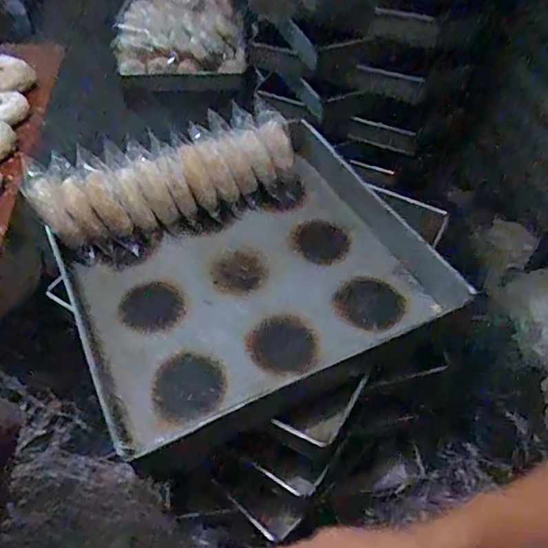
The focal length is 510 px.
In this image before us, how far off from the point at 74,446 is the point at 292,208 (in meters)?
0.56

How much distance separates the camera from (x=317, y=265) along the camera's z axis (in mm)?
689

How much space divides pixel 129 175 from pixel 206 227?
123mm

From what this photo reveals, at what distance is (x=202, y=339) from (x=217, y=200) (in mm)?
206

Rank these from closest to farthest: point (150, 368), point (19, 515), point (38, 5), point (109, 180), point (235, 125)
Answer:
point (150, 368), point (109, 180), point (235, 125), point (19, 515), point (38, 5)

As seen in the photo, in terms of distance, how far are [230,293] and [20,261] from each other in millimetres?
464

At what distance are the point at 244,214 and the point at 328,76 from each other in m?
0.41

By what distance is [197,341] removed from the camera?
0.61 m

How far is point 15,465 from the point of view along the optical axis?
86.2 cm

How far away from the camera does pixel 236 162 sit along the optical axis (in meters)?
0.72

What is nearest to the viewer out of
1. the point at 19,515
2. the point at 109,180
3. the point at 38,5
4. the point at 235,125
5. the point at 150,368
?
the point at 150,368

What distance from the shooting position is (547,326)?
97.2cm

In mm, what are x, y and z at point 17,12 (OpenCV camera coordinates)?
(-999, -1020, 1998)

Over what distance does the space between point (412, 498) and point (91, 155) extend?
71.7cm

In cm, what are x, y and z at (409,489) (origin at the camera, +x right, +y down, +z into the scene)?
(22.3, 35.4, 84.1)

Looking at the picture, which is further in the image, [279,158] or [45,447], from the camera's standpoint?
[45,447]

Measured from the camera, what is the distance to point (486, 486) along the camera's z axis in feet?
2.85

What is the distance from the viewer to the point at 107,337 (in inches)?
23.80

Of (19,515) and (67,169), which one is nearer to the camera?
(67,169)

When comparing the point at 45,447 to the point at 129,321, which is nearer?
the point at 129,321

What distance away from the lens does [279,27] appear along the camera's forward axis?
3.712 ft

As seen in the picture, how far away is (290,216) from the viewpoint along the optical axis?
743 mm

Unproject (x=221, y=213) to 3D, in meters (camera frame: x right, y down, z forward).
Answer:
(-0.074, -0.085, 0.722)
